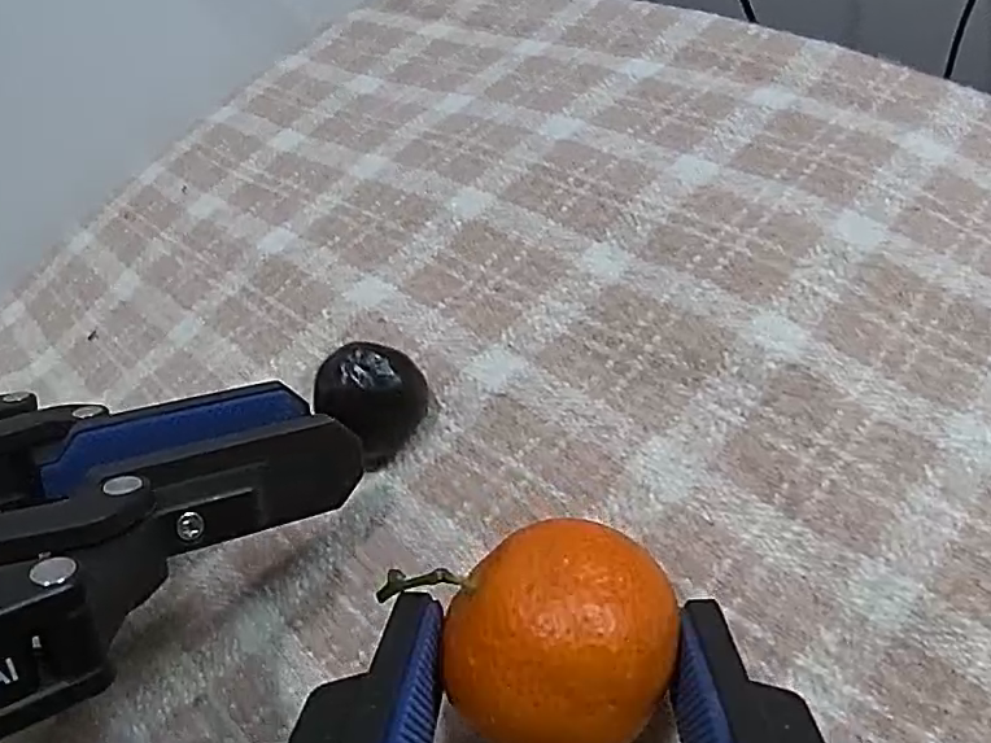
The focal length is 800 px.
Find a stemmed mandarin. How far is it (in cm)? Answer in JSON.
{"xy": [555, 641], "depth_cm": 10.2}
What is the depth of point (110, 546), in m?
0.106
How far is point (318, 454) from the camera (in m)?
0.146
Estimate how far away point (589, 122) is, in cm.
22.7
